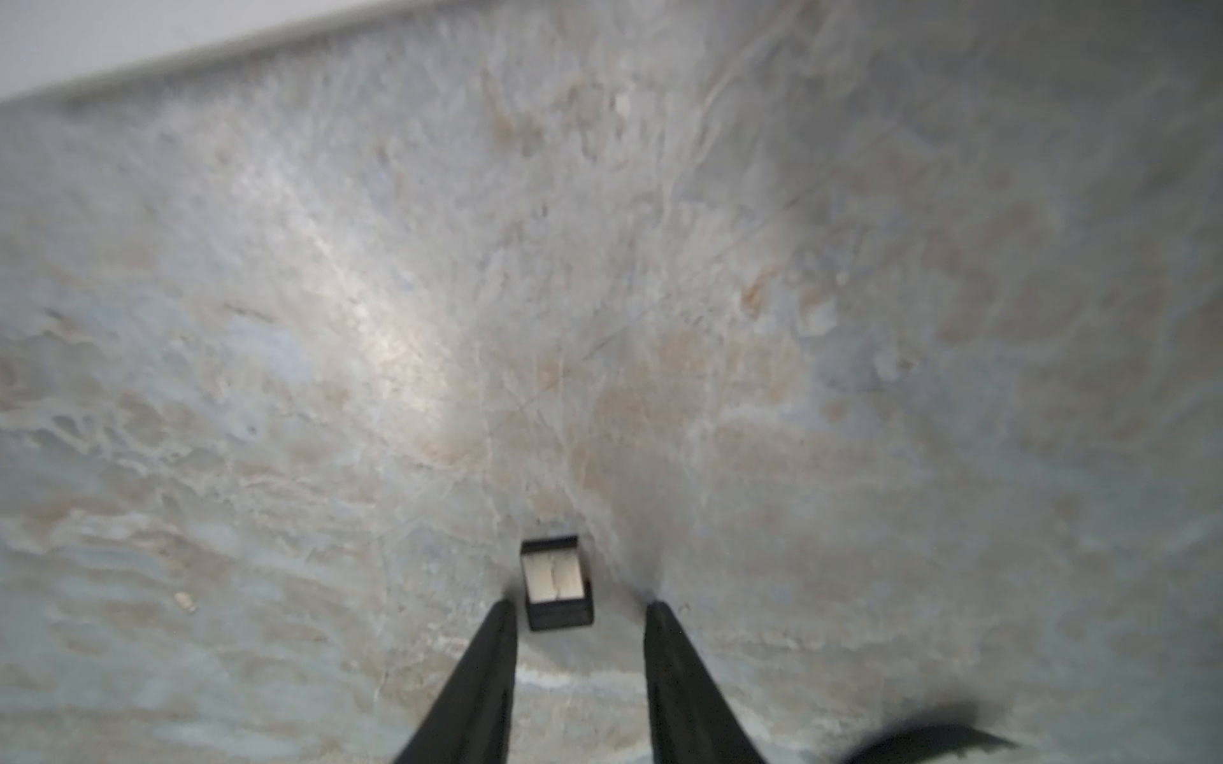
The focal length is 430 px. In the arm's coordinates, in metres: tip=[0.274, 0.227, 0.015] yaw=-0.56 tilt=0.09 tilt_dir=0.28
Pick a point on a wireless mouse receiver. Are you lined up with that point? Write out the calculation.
Wireless mouse receiver: pixel (555, 583)
Going straight down, the gripper lands at: (587, 626)
Gap right in the image ≈ -0.007 m
Gap up in the image ≈ 0.011 m
Image right, in the arm's axes = (cos(yaw), sin(yaw)) = (cos(-0.56), sin(-0.56)) = (0.847, -0.531)
Image up, in the arm's axes = (-sin(yaw), cos(yaw)) = (0.531, 0.847)
Move = gap right · image right + gap up · image up = -0.007 · (0.847, -0.531) + 0.011 · (0.531, 0.847) = (0.000, 0.013) m
Goal = tip + move = (0.274, 0.227) + (0.000, 0.013) = (0.274, 0.240) m
Length of the move = √(0.000² + 0.013²) = 0.013 m
Lined up (within 0.02 m)? 0.013 < 0.02, so yes
